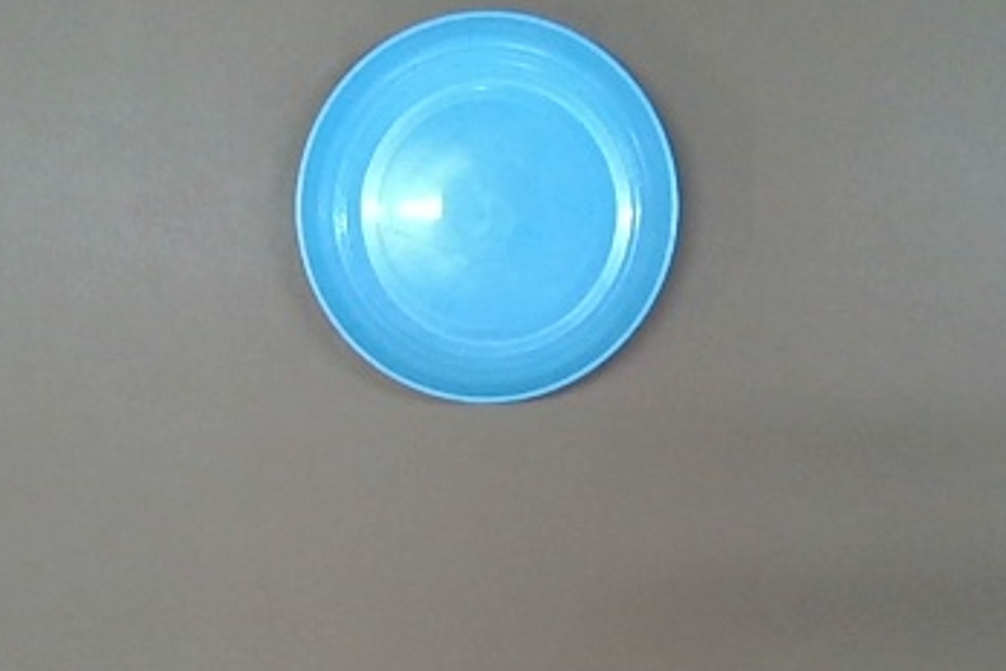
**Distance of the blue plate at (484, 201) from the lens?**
~600 mm

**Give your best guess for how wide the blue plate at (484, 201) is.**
~198 mm

